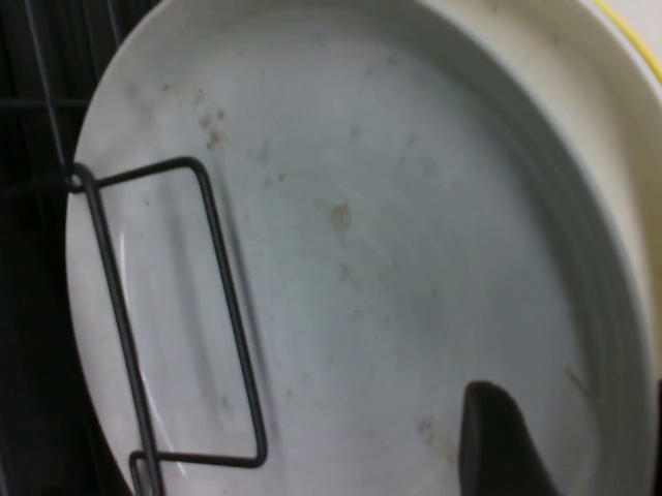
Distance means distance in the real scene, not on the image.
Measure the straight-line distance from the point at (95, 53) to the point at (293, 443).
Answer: Approx. 17.7 centimetres
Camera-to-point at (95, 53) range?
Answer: Approx. 25.9 centimetres
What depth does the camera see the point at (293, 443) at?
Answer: Approx. 19.8 centimetres
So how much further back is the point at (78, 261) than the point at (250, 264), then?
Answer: Approx. 3.2 centimetres
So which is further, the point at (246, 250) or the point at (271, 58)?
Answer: The point at (246, 250)
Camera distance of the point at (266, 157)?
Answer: Approx. 18.0 centimetres
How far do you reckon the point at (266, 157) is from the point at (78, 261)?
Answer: Approx. 9.0 centimetres
